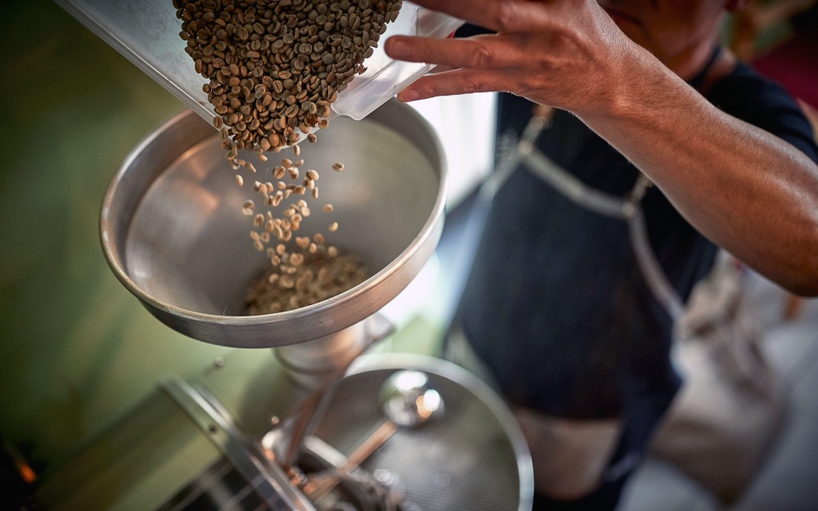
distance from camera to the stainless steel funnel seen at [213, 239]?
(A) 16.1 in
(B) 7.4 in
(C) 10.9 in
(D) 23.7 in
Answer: D
